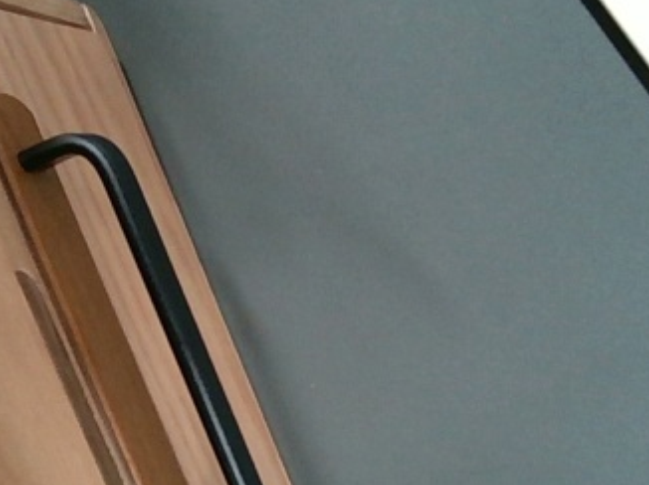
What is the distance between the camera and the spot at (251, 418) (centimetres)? 36.9 centimetres
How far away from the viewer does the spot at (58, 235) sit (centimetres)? 25.0 centimetres
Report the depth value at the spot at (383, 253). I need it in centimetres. 36.5 centimetres
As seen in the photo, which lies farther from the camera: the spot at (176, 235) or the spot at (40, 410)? the spot at (176, 235)
